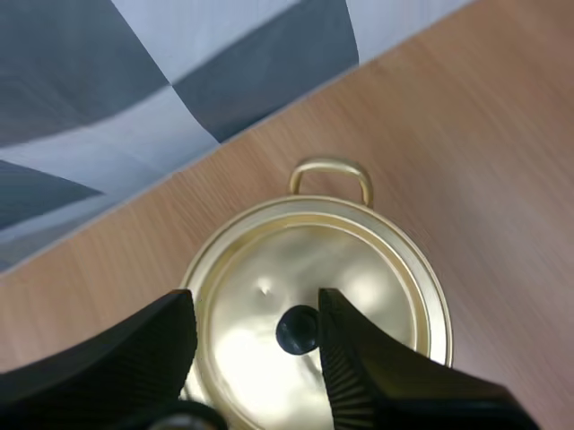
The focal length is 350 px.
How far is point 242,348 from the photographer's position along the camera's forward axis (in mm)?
220

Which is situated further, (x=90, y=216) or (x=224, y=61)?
(x=90, y=216)

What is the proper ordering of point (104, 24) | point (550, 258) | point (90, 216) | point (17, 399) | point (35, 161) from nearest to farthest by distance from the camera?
point (17, 399) → point (104, 24) → point (550, 258) → point (35, 161) → point (90, 216)

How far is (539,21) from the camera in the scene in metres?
0.32

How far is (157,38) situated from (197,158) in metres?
0.14

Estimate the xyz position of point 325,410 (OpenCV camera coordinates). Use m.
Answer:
(0.018, 0.113, 0.199)

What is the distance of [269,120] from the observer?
329 mm

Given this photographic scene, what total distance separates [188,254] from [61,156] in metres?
0.14

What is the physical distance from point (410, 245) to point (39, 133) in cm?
27.6

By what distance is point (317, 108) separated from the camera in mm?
325

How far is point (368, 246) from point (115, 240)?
0.23m

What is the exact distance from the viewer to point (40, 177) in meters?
0.33

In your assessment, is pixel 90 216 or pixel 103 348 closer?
pixel 103 348

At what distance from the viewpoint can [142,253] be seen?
0.31 m

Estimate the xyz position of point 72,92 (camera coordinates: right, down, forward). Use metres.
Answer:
(-0.151, -0.083, 0.236)

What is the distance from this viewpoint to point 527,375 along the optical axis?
25.3 centimetres

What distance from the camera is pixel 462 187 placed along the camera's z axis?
291 mm

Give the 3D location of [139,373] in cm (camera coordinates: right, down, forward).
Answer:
(-3.7, 3.8, 8.2)

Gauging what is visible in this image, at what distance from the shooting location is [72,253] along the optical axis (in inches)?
12.68

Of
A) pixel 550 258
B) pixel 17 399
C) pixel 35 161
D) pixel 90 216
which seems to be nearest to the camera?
pixel 17 399

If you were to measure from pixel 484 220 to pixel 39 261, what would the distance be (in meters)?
0.40

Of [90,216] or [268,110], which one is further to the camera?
[90,216]

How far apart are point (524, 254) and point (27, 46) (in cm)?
36.9
